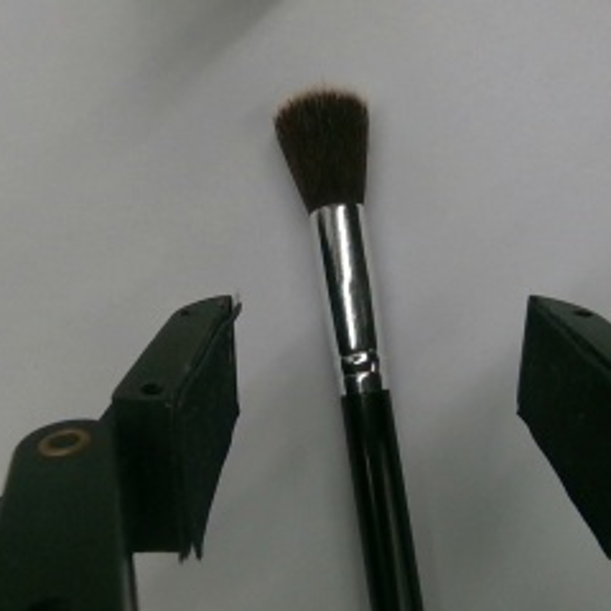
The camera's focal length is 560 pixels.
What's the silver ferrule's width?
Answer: 1.1 centimetres
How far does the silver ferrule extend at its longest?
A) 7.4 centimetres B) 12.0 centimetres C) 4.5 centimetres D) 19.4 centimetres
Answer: C
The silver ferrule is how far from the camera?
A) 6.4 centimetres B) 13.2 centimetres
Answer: B
